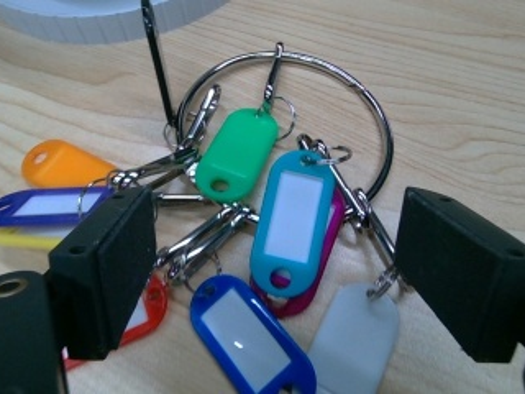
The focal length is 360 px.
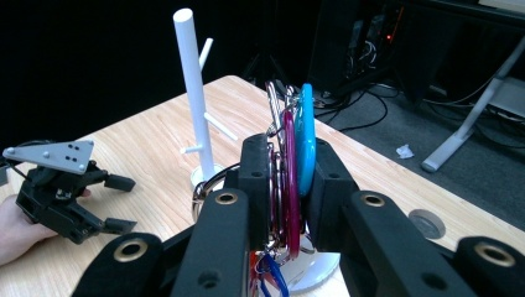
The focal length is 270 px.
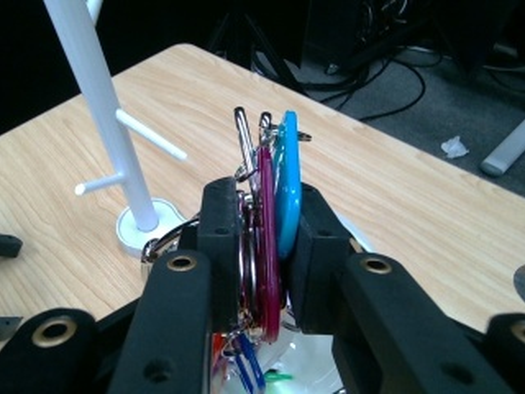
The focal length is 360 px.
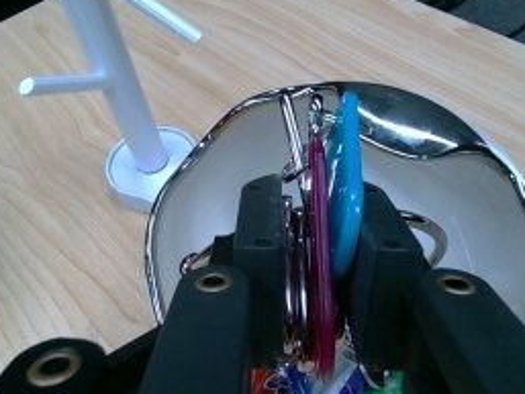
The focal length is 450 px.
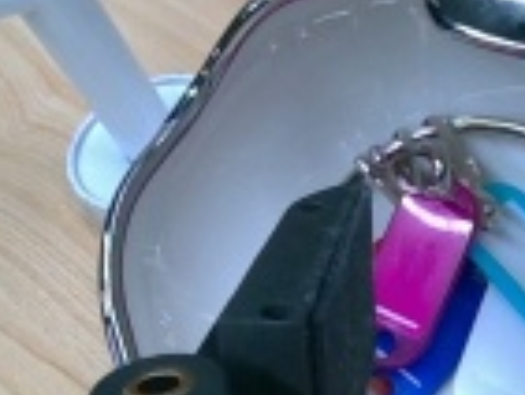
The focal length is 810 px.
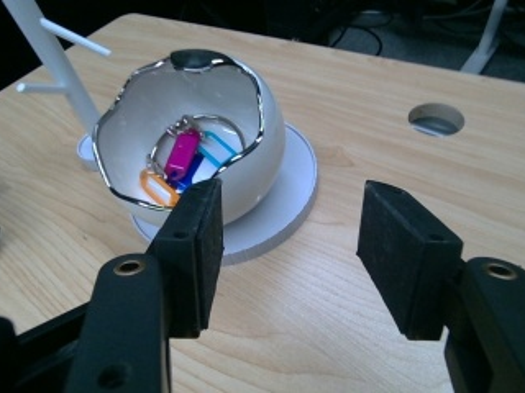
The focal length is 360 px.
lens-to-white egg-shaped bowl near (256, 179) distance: 229 millimeters.
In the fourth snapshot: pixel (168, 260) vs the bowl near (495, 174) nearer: The bowl near (495, 174).
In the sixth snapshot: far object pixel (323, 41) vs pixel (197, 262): Pixel (323, 41).
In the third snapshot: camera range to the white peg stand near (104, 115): 221 millimeters.
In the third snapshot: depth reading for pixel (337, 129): 421 millimeters.
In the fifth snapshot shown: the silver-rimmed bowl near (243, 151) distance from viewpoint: 187 millimeters.
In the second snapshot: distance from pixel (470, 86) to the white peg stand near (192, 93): 1922 millimeters.
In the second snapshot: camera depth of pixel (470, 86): 1641 millimeters.
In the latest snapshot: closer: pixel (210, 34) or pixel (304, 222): Pixel (304, 222).
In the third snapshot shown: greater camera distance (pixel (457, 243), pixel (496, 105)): Pixel (496, 105).
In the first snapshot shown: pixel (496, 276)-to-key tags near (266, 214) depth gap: 53 millimeters.
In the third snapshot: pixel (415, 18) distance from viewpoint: 1692 millimeters.
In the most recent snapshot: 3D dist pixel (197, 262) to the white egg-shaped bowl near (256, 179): 155 millimeters.
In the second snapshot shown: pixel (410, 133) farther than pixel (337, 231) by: 1470 millimeters.
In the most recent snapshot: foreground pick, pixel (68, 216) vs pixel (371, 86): Pixel (68, 216).
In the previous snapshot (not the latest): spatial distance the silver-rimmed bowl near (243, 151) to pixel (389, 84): 38 millimeters.
